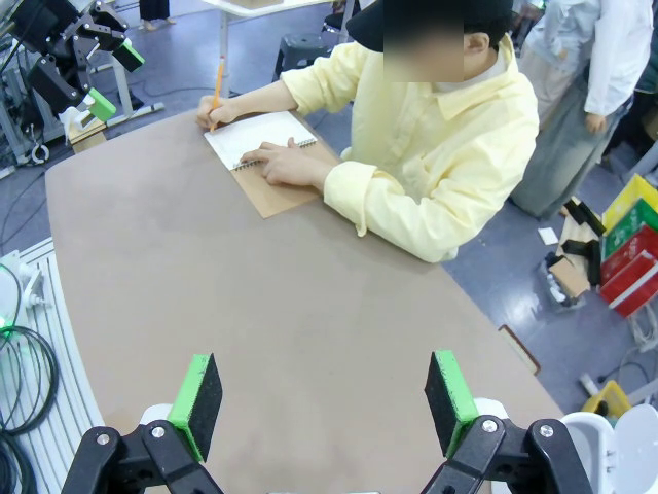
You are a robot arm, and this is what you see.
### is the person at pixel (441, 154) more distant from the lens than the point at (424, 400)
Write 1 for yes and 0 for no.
1

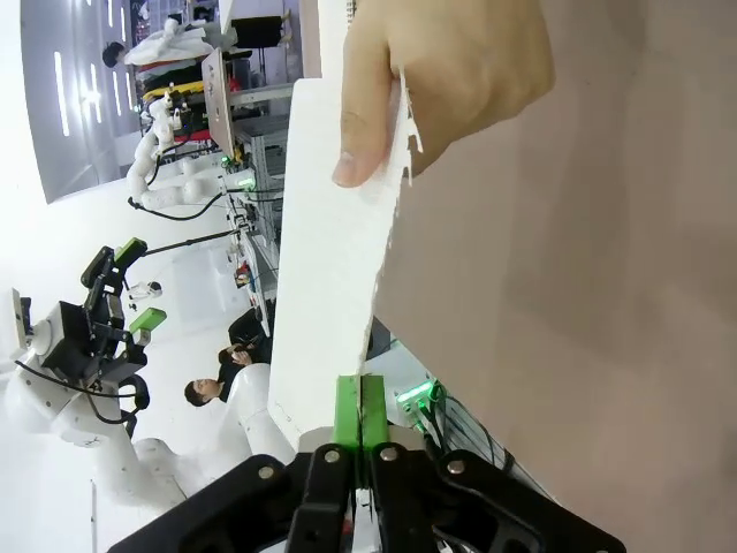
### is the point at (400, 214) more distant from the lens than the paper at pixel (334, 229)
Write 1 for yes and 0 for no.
1

